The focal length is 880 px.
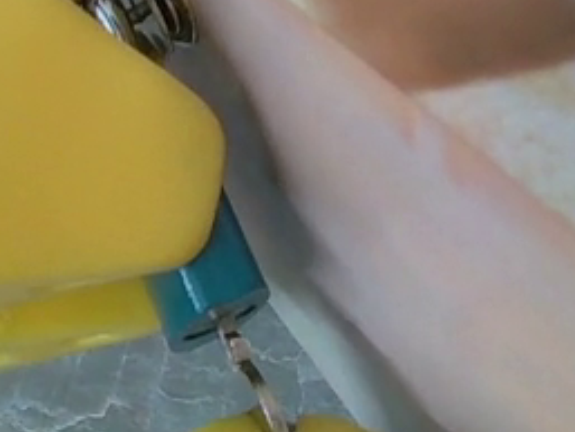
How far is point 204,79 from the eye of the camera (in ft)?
0.314

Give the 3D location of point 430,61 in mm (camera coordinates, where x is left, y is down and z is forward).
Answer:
(-10, -11, 59)

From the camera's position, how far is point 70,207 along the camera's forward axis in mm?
73

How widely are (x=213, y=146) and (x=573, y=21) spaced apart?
0.044m

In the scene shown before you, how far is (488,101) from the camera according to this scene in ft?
0.183

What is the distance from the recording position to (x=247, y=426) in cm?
9.0

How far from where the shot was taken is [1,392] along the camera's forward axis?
26.4cm

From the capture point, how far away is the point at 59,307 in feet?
0.315

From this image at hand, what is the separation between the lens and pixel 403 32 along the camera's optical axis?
0.197ft

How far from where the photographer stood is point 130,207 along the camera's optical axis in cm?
7.7

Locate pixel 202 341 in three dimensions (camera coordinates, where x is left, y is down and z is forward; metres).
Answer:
(0.009, 0.013, 0.097)

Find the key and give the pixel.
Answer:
[251, 377]
